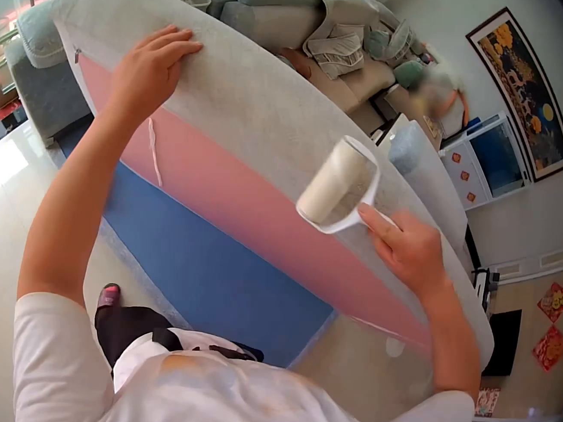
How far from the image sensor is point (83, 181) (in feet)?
0.656

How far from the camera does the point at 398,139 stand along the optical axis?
129.5 cm

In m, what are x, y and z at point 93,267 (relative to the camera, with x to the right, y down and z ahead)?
(-0.861, 0.265, 0.976)

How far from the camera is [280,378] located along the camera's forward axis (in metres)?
0.298

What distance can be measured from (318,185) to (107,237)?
3.166ft

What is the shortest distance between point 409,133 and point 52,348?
1.524 m

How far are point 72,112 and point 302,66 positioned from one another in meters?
1.174

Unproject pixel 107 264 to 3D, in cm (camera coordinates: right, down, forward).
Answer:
(-75.8, 23.9, 96.7)

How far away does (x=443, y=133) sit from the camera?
2568 millimetres

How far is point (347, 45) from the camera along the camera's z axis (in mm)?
1646

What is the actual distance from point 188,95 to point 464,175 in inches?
135.24

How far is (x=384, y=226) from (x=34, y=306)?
379mm

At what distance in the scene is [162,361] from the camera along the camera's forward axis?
0.272 meters

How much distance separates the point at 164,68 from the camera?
0.239 meters

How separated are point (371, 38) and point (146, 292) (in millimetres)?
2581

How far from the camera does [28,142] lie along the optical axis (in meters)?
1.266

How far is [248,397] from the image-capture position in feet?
0.783

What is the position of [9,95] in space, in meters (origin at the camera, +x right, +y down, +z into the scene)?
(-1.504, -0.734, 0.788)
